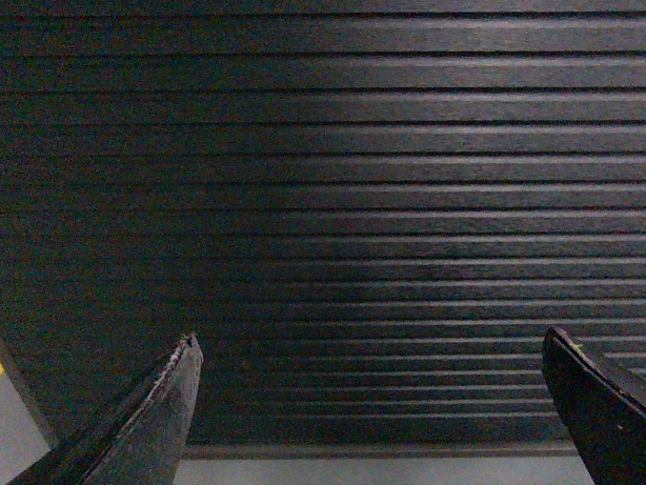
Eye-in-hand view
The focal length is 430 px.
1. Which is closest to the camera between the spot at 343,21 and the checkout at 332,199?
spot at 343,21
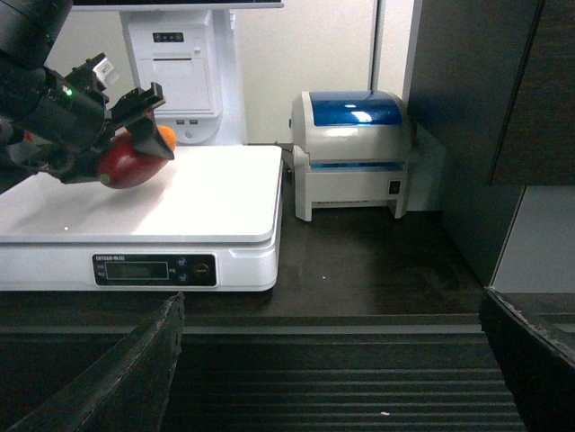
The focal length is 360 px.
2. Which is closest to the camera between the counter at 377,261 and the spot at 174,124?
counter at 377,261
